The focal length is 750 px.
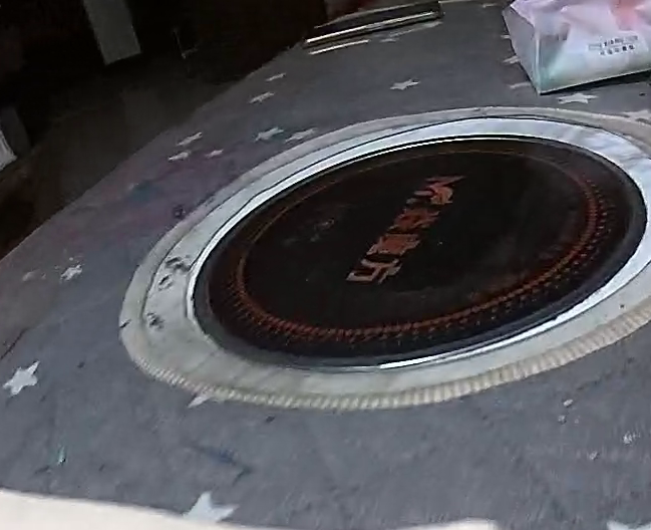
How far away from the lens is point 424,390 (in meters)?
0.27

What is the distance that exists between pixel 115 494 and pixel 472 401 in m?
0.14

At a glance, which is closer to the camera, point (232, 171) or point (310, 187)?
point (310, 187)

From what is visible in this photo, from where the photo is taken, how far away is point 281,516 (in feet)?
0.77

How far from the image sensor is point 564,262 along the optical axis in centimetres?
32.5

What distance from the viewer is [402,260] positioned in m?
0.37

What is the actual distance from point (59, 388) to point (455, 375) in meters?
0.20

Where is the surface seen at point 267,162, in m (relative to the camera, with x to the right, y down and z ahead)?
(-0.043, -0.076, 0.540)

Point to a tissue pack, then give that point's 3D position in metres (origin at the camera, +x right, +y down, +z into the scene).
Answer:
(600,34), at (0.184, -0.172, 0.490)

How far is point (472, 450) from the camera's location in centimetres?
23.6

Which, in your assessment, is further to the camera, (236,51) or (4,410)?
(236,51)

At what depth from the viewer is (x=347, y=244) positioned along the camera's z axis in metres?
0.40

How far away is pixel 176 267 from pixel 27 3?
471.5 centimetres

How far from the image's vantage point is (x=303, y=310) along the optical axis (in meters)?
0.35

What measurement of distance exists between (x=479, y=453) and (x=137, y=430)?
0.485 feet

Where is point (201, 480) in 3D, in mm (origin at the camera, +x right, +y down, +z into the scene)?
(-47, 77, 263)

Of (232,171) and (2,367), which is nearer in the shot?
(2,367)

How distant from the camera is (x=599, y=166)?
1.312 feet
